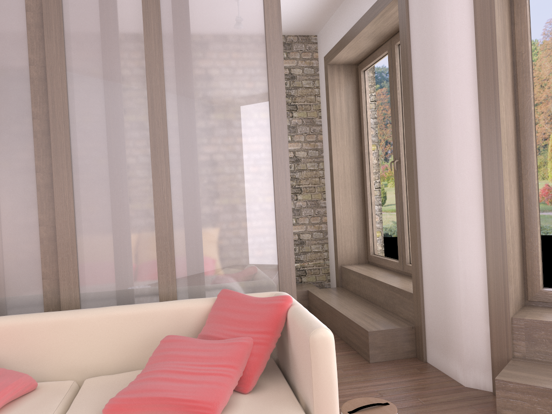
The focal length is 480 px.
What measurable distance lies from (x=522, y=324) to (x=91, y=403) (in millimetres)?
2387

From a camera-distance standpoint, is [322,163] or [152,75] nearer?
[152,75]

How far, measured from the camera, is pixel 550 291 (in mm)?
3041

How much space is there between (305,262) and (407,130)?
8.60ft

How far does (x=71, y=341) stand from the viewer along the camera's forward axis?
7.86ft

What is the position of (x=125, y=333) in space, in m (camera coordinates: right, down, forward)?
(-0.77, 0.65, 2.44)

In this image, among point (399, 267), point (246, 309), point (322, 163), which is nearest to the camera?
point (246, 309)

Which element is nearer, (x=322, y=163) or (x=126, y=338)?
(x=126, y=338)

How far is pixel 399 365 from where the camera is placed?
3.51 metres

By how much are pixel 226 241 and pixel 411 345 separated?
1.79m

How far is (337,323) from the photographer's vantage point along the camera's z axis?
434cm

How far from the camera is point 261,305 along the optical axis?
2295mm

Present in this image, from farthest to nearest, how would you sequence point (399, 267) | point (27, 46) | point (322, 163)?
point (322, 163), point (399, 267), point (27, 46)

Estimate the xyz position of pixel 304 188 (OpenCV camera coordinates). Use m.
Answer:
(0.34, -0.22, 5.80)

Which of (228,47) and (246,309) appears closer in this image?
(246,309)

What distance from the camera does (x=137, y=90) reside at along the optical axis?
2.75m

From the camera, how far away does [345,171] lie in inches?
214

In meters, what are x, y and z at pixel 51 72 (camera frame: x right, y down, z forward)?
(-1.24, -0.75, 2.65)

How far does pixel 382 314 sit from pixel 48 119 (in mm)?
2953

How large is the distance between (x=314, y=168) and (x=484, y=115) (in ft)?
9.97

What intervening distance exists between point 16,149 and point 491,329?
2973 millimetres

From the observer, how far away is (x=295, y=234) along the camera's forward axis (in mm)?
5779

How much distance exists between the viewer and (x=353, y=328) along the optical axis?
3916mm
